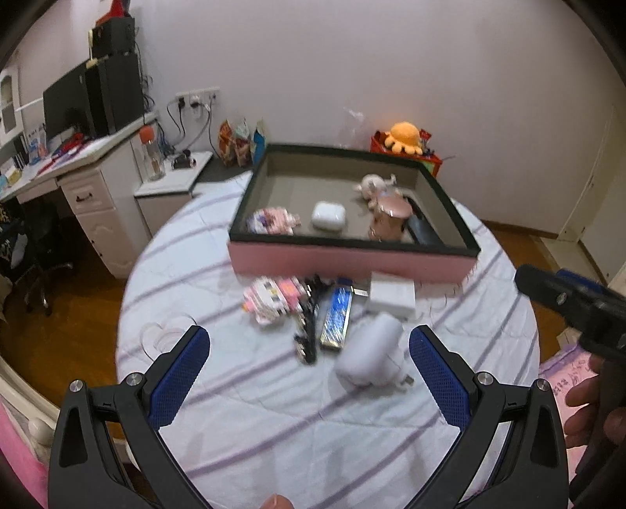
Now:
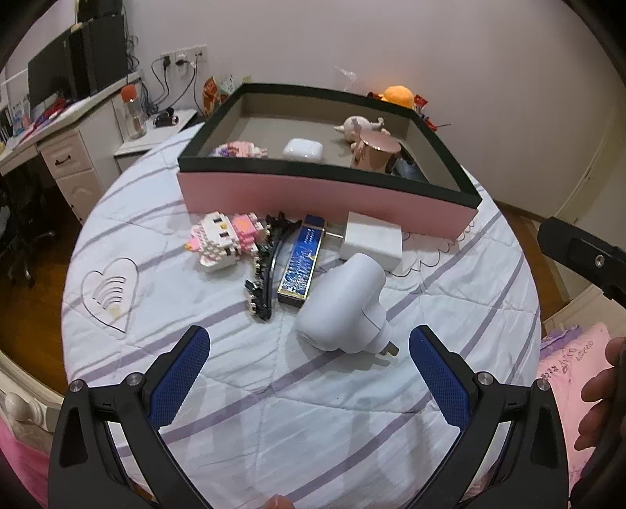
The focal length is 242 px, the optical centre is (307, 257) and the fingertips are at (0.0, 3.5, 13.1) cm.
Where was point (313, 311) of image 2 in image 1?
[348, 354]
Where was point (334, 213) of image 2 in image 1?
[360, 273]
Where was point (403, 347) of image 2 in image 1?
[416, 378]
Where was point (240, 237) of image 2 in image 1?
[288, 300]
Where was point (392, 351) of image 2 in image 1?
[409, 381]
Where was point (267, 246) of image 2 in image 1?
[309, 305]
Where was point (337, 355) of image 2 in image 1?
[368, 387]
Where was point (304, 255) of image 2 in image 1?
[338, 311]
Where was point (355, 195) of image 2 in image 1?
[376, 258]
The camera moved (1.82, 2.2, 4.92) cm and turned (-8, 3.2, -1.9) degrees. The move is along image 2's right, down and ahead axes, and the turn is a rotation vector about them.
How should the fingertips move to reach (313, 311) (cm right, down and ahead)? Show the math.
Match in image 1: (348, 354)
Lens distortion: too large to triangulate
Estimated depth: about 13.2 cm
Right of the camera = (x - centre x) * depth / focal length = (313 - 307) * 13.2 / 242 = 0.3 cm
Down from the camera = (y - centre y) * depth / focal length = (311 - 257) * 13.2 / 242 = 2.9 cm
From the fingertips = (right, down, depth) - fingertips = (0.3, 2.9, 13.2) - (0.0, 3.5, 13.1) = (0.3, -0.6, 0.1) cm
Would the fingertips close on that exact spot? yes
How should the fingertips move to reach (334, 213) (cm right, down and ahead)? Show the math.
Match in image 1: (360, 273)
Lens distortion: small
Without the rotation = (360, 273) rotated by (8, -3.2, 1.9) degrees = (346, 241)
Parallax in y = 241 - 213 = 28 px
Pixels from centre = 241 - 257 = -16 px
Depth = (focal length * move down - pixels from centre * move ahead) / parallax = (242 * 2.2 - (-16) * 4.92) / 28 = (532.4 - (-78.72)) / 28 = 611.12 / 28 = 21.8 cm
Right of the camera = (x - centre x) * depth / focal length = (334 - 307) * 21.8 / 242 = 2.4 cm
Down from the camera = (y - centre y) * depth / focal length = (213 - 257) * 21.8 / 242 = -4.0 cm
From the fingertips = (right, down, depth) - fingertips = (2.4, -4.0, 21.8) - (0.0, 3.5, 13.1) = (2.4, -7.5, 8.7) cm
Would the fingertips close on that exact spot? no
